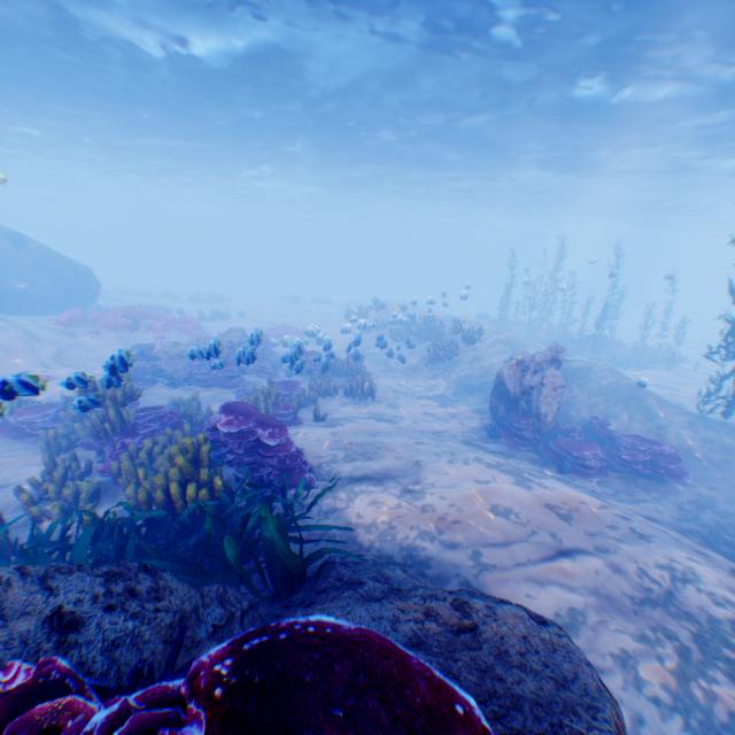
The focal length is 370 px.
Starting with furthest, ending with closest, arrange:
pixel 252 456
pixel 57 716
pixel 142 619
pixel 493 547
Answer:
pixel 252 456, pixel 493 547, pixel 142 619, pixel 57 716

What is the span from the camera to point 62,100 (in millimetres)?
20844

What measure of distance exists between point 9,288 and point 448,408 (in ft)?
80.3

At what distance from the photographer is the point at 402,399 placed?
14.2m

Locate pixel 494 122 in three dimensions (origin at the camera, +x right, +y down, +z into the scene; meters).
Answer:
(6.80, -13.14, 19.69)

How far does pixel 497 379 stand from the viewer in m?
11.4

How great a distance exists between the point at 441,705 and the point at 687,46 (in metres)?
19.5

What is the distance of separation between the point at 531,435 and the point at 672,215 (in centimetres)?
4770

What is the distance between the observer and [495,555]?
14.6 feet

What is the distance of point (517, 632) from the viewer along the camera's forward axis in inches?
97.3

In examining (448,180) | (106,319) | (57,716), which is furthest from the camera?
(448,180)

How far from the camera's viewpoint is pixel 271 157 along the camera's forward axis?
29734 mm

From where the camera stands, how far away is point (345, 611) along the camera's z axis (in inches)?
106

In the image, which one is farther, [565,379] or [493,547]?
[565,379]

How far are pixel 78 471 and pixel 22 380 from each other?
13.1 feet

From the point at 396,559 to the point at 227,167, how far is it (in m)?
38.4

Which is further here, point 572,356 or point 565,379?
point 572,356

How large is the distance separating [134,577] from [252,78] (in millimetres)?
20696

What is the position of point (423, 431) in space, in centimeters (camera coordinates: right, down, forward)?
(163, 186, 1073)

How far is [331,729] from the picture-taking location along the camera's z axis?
938 mm

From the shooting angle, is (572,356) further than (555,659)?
Yes

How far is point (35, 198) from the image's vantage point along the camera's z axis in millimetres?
68312

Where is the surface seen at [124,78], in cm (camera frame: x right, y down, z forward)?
(-1165, -1385, 1762)
